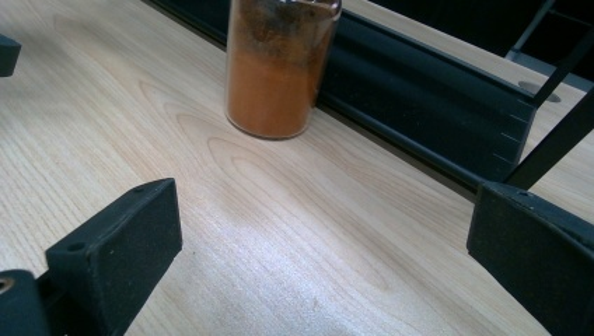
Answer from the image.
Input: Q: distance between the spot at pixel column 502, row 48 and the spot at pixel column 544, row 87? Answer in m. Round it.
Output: 1.37 m.
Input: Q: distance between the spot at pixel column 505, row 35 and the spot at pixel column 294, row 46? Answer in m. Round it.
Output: 1.66 m.
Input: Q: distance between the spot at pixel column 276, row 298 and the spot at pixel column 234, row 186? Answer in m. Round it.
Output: 0.08 m.
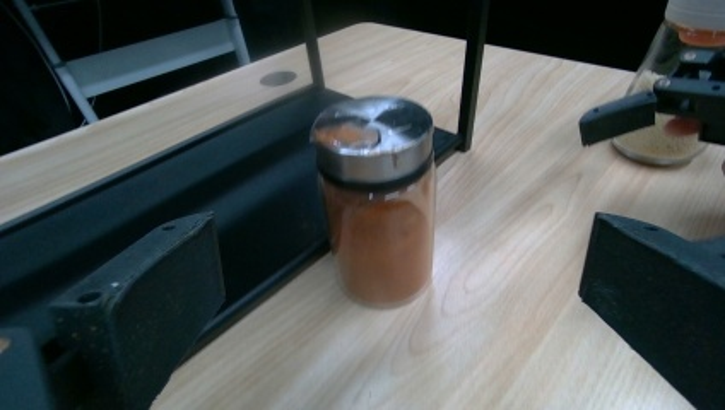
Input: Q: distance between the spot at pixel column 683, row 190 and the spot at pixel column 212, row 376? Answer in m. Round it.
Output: 0.38 m.
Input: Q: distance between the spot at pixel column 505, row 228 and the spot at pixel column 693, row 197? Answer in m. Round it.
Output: 0.16 m.
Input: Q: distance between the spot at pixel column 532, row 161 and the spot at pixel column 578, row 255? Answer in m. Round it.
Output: 0.12 m.
